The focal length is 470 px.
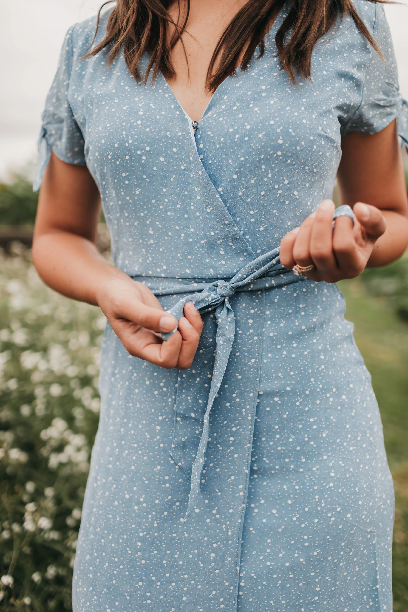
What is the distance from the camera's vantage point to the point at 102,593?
1081 mm

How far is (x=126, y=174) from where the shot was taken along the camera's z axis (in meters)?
1.10

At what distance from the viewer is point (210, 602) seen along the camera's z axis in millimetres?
1039

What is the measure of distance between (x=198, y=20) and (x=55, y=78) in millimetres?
414

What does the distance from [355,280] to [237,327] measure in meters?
8.18

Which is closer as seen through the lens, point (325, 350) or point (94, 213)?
point (325, 350)

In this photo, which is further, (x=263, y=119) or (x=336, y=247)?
(x=263, y=119)

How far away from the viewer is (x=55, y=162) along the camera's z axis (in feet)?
4.46

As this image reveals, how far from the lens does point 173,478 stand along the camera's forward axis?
3.55 feet

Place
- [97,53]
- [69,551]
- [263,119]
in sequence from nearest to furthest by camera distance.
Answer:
1. [263,119]
2. [97,53]
3. [69,551]

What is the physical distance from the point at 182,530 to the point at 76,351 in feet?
8.64

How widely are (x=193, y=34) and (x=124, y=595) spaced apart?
4.47 feet

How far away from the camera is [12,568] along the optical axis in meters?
1.96

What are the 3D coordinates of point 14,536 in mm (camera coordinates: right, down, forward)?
(-823, 1003, 2062)

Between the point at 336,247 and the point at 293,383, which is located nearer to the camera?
the point at 336,247

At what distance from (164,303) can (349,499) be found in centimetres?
61

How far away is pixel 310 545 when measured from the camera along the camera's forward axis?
104 cm

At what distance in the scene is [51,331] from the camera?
3.66 metres

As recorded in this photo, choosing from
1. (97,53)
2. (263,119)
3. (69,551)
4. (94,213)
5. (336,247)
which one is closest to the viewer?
(336,247)

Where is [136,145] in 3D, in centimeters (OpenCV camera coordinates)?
(-15, -36, 107)

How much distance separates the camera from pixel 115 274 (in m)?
1.20

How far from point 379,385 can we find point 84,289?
421 cm

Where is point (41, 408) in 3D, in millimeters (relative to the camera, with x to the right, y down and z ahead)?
(-985, 620, 2871)
